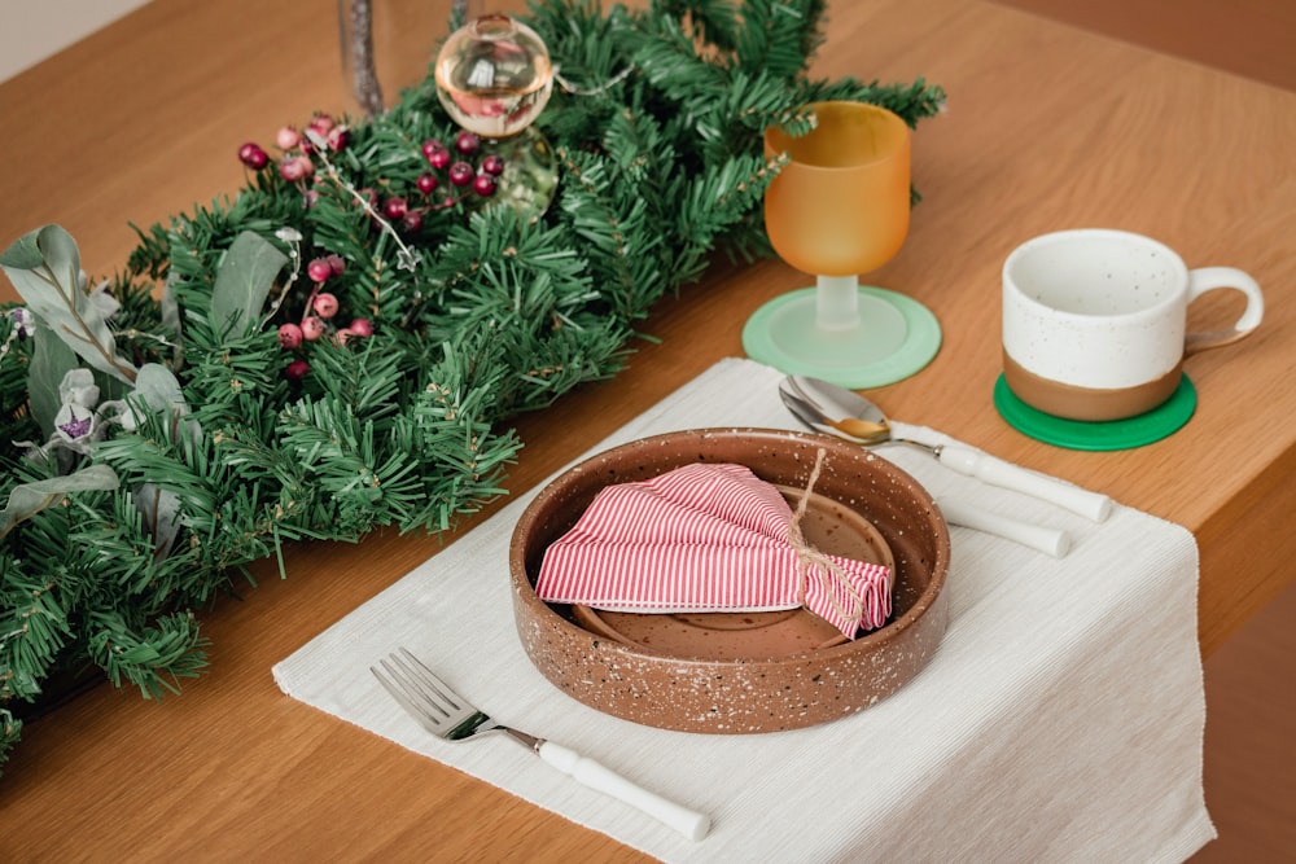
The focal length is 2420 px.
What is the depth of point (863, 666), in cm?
112.7
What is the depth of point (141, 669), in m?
1.180
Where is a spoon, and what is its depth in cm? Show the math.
Location: (958, 459)
Edge pixels: (779, 389), (1108, 513)
Size in the image = sqrt((1108 - 779)**2 + (513 - 389)**2) = 352 px
Real size ~ 19.2 cm
Depth = focal length * real size / size in the image = 2420 * 19.2 / 352 = 132.0 cm
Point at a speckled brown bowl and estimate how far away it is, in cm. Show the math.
Location: (739, 678)
Edge pixels: (513, 612), (945, 573)
Size in the image = sqrt((945 - 513)**2 + (612 - 573)**2) = 434 px
Real size ~ 20.5 cm
Depth = focal length * real size / size in the image = 2420 * 20.5 / 434 = 114.3 cm
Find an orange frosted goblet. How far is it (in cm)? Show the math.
Location: (841, 245)
Edge pixels: (839, 102), (844, 385)
Size in the image = sqrt((844 - 839)**2 + (385 - 102)**2) = 283 px
Real size ~ 16.4 cm
Depth = focal length * real size / size in the image = 2420 * 16.4 / 283 = 140.2 cm
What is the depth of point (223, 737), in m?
1.178
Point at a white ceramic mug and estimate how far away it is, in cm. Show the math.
Location: (1107, 321)
Edge pixels: (1003, 337), (1262, 298)
Size in the image = sqrt((1262 - 1003)**2 + (337 - 298)**2) = 262 px
Real size ~ 14.2 cm
Depth = focal length * real size / size in the image = 2420 * 14.2 / 262 = 131.2 cm
